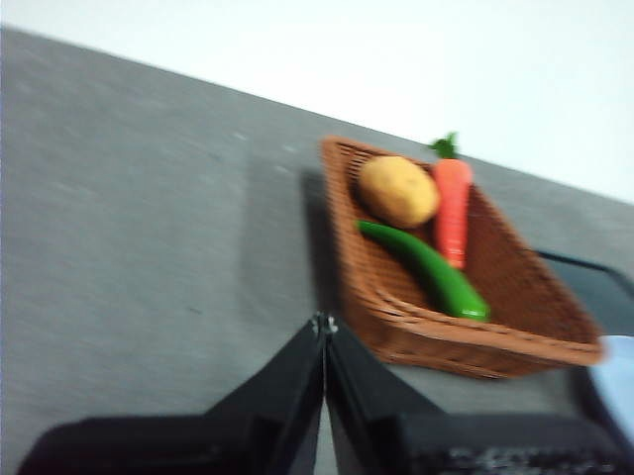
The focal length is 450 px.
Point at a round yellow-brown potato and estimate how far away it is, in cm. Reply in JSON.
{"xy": [397, 189], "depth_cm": 43.1}
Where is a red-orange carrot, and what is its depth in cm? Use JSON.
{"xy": [454, 204], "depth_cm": 45.3}
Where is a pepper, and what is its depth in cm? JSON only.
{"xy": [425, 266], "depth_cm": 37.4}
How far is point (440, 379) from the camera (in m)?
0.315
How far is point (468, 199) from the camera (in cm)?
48.7
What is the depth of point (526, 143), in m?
0.869
